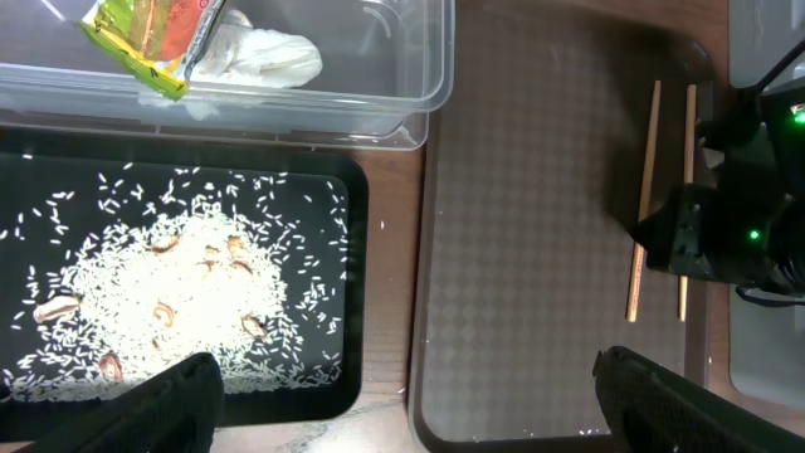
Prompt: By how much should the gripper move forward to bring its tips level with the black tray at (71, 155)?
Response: 205 mm.

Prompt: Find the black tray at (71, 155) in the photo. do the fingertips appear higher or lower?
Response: Lower.

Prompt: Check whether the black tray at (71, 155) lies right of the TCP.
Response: No.

